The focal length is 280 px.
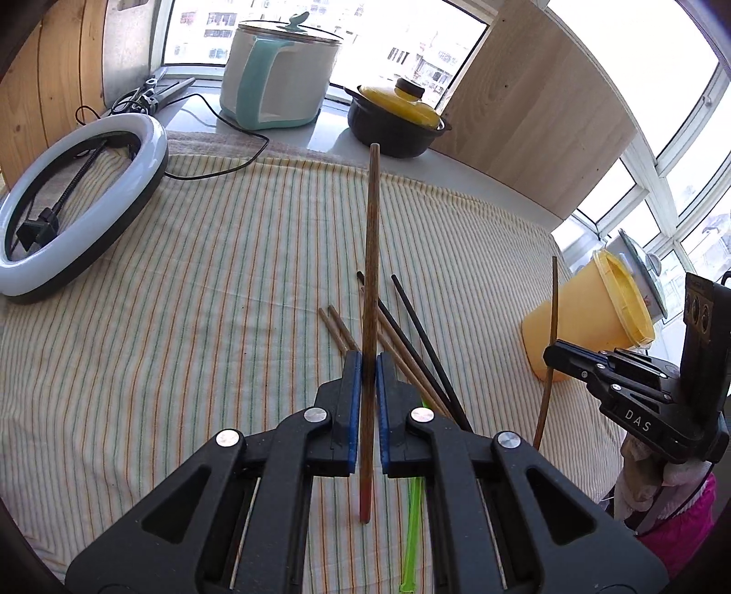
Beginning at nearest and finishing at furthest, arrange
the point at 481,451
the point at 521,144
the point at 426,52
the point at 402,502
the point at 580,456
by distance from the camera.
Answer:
the point at 481,451 < the point at 402,502 < the point at 580,456 < the point at 426,52 < the point at 521,144

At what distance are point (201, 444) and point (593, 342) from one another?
0.34m

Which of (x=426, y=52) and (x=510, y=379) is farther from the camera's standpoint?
(x=426, y=52)

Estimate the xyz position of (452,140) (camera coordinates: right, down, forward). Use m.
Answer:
(0.176, -0.303, 0.501)

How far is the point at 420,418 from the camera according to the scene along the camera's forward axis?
7.6cm

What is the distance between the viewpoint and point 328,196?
0.30 metres

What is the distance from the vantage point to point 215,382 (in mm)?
160

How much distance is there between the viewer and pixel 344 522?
0.458 feet

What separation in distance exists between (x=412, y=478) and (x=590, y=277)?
25.0 centimetres

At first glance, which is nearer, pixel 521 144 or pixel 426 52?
pixel 426 52

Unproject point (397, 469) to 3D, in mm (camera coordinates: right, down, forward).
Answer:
(9, 49, 65)

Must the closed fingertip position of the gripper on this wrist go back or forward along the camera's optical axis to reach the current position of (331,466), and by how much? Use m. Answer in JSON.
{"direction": "back", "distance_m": 0.065}

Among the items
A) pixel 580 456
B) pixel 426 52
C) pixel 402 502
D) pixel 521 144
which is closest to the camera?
pixel 402 502

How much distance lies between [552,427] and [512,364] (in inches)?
3.91

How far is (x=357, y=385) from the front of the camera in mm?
95

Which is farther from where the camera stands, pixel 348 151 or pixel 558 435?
pixel 348 151

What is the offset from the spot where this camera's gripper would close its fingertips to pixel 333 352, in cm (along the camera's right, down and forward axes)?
(-2.4, 1.3, 7.7)

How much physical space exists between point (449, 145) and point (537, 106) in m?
0.23

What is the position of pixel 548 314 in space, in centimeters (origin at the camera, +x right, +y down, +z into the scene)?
(20.7, 2.8, 27.1)

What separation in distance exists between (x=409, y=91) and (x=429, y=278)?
0.30 metres

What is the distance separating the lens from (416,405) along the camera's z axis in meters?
0.09

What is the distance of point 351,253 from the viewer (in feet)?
0.87

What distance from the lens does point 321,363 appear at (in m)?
0.20

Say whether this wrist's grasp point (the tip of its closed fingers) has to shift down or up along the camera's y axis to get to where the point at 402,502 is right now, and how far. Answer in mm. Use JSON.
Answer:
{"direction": "down", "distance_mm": 119}

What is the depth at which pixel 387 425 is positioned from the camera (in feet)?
0.25

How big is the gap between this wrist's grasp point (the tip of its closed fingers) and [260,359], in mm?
91

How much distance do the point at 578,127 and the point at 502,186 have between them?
0.899 feet
